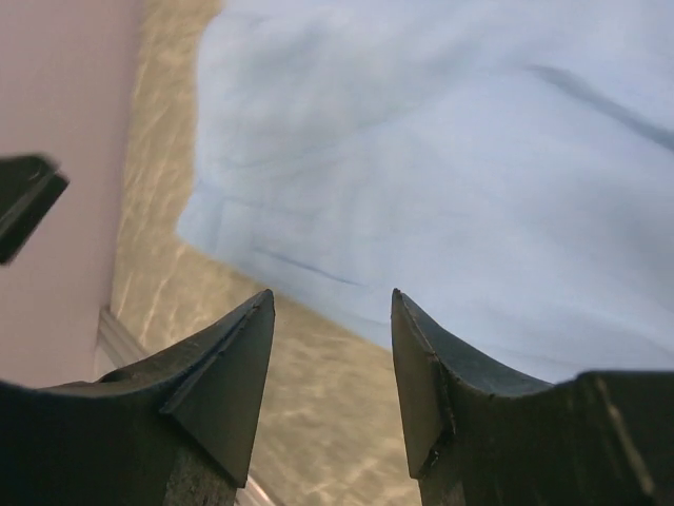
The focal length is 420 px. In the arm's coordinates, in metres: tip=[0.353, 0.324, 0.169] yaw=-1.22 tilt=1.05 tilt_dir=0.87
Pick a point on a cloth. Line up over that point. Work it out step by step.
Cloth: pixel (467, 155)
Where the gripper would land: (493, 276)
Gap right in the image ≈ -0.019 m
Gap up in the image ≈ 0.079 m
Image right, in the arm's axes = (cos(yaw), sin(yaw)) = (cos(-1.22), sin(-1.22)) = (0.344, -0.939)
Image up, in the arm's axes = (-sin(yaw), cos(yaw)) = (0.939, 0.344)
Move = gap right × image right + gap up × image up = -0.019 × (0.344, -0.939) + 0.079 × (0.939, 0.344) = (0.068, 0.045) m
Goal = tip + move = (0.353, 0.324) + (0.068, 0.045) = (0.421, 0.369) m
Distance to move = √(0.068² + 0.045²) = 0.082 m
Lined up to begin with (within 0.02 m)? 0.082 ≥ 0.02, so no
